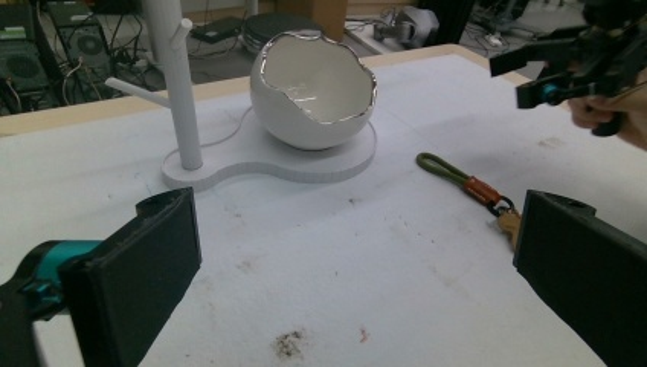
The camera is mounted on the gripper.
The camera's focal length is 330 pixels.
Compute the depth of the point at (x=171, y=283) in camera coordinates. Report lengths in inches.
2.7in.
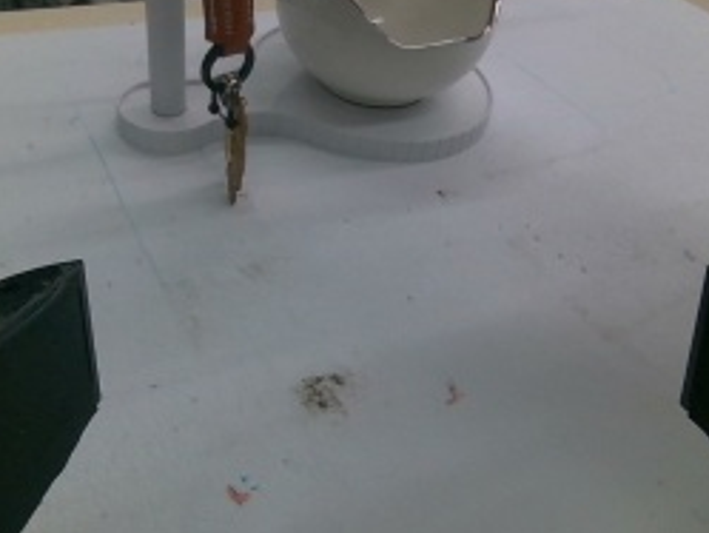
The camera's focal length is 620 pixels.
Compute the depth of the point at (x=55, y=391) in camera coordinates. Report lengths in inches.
2.8in.
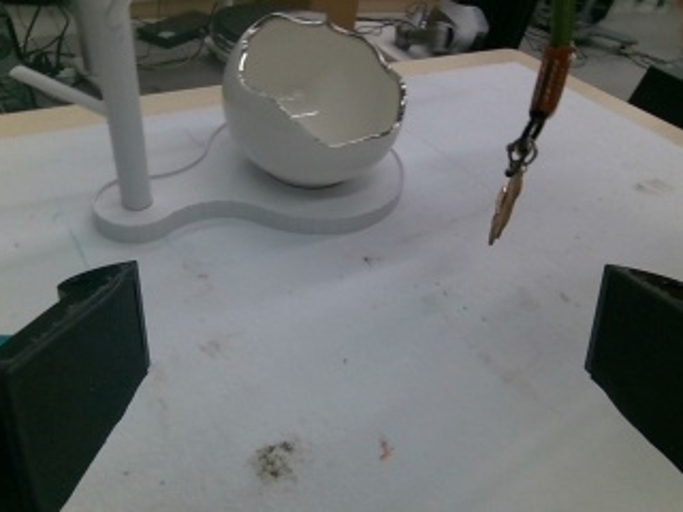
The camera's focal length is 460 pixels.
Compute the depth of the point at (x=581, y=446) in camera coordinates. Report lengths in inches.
10.1in.
